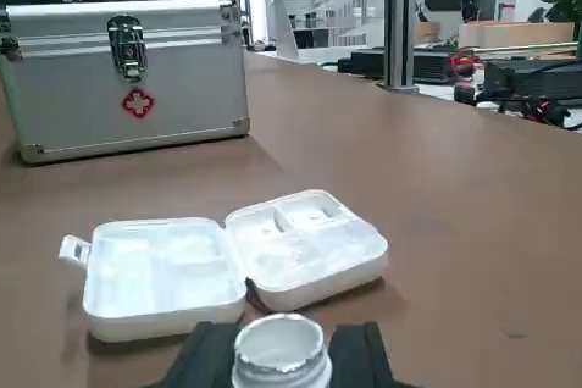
### How long is the aluminium first-aid case at its longest point in centimeters?
I'd put the aluminium first-aid case at 24.1cm.

### Is the breadth of the aluminium first-aid case smaller than 30cm? Answer yes or no.
Yes

### Compare the medicine box with the aluminium first-aid case: which one is closer to the camera?
That would be the medicine box.

